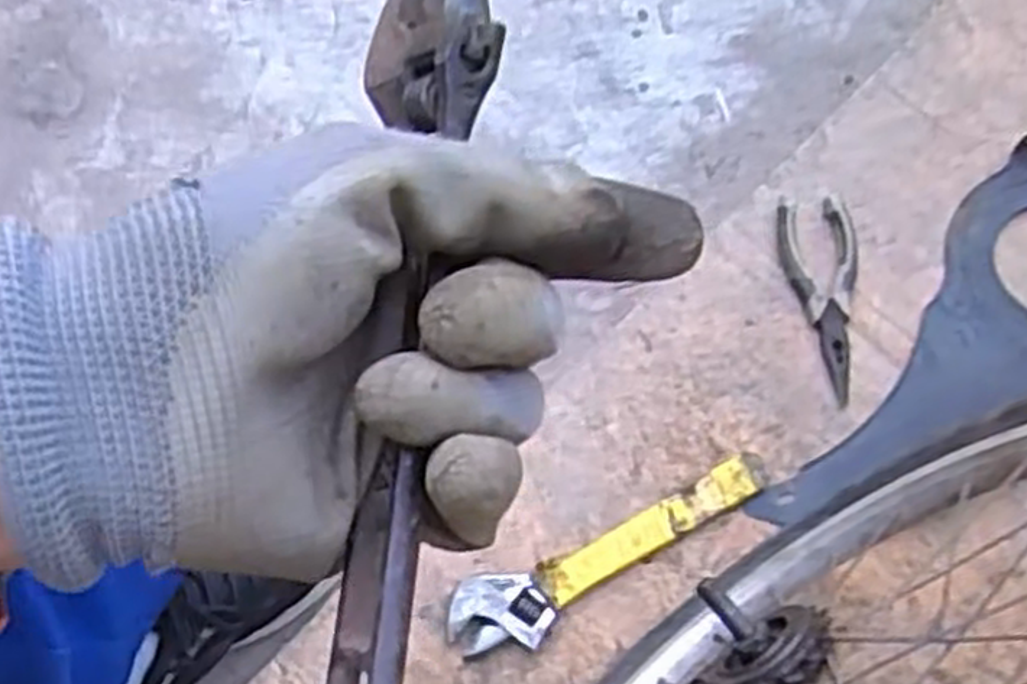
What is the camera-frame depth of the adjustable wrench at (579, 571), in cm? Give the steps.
Edges: (444, 631), (764, 482)
True size across the view ≈ 23.5 cm
Size in pixels = √((764 - 444)² + (631 - 482)²) = 353 px
Focal length ≈ 1090 px
Distance = focal length × true size / size in pixels = 1090 × 23.5 / 353 = 72.6 cm
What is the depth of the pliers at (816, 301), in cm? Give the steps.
Edges: (839, 196), (839, 406)
True size across the view ≈ 15.0 cm
Size in pixels = 406 - 196 = 210 px
Distance = focal length × true size / size in pixels = 1090 × 15.0 / 210 = 77.9 cm
